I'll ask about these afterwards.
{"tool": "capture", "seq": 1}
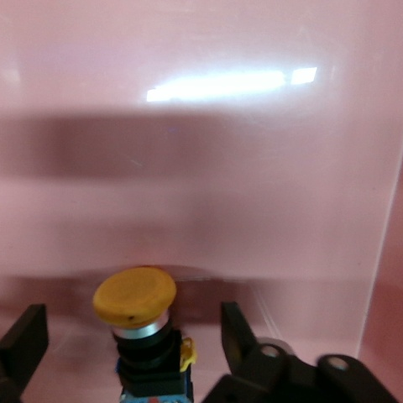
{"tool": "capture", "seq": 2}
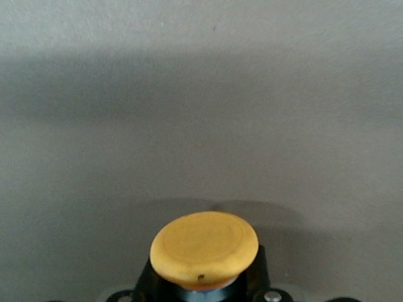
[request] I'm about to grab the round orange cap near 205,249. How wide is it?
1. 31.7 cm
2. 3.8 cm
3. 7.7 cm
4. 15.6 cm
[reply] 2.
